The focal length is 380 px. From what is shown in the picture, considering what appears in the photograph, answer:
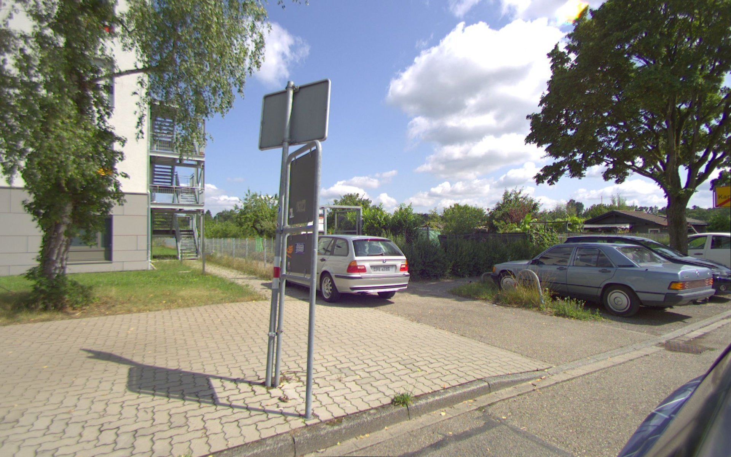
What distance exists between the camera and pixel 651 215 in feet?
91.7

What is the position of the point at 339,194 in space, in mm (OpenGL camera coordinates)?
(-1652, 2287, -29804)

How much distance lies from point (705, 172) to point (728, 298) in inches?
219

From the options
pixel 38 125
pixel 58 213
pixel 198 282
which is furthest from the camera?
pixel 198 282

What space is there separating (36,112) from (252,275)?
8271 millimetres

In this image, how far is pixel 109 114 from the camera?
679 cm

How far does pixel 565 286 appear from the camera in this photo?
8.34 m

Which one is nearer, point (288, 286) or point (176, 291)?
point (176, 291)

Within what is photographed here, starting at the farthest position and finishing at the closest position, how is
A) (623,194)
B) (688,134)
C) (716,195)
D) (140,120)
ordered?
(623,194) → (688,134) → (716,195) → (140,120)

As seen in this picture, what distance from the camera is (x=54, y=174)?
17.9 feet

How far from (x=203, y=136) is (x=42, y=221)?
113 inches

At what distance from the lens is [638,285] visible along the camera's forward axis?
279 inches

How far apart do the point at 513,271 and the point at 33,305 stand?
9927 mm

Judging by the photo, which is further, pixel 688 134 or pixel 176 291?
pixel 688 134

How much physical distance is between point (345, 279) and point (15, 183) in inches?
208

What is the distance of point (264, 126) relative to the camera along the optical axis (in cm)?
411

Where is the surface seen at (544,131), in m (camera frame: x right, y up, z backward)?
(6.20, 3.01, -12.74)

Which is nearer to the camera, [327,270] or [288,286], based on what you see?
[327,270]

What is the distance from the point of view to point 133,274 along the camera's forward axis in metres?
13.0

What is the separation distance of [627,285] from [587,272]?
73cm

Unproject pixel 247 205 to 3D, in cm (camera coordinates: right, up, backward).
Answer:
(-1028, 163, -3434)

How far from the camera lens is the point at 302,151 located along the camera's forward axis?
136 inches

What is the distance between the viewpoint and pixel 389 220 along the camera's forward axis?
13082 millimetres
